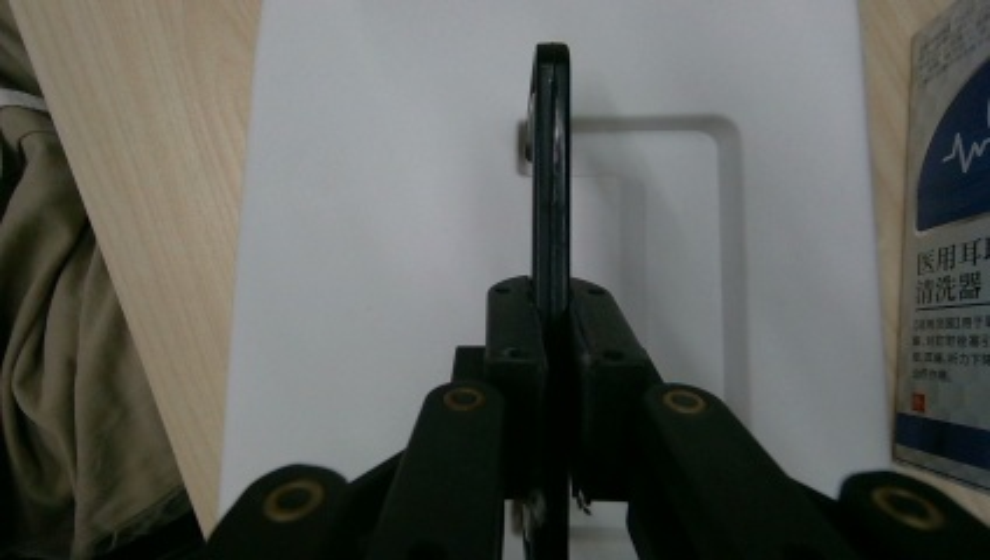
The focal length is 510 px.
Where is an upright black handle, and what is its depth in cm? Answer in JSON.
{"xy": [552, 164], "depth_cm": 9.2}
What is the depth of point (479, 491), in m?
0.055
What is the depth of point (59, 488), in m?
0.274
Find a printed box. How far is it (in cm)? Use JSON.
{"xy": [946, 290], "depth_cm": 13.6}
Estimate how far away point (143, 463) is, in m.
0.278
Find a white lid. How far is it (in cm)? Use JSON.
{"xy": [374, 234], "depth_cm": 14.6}
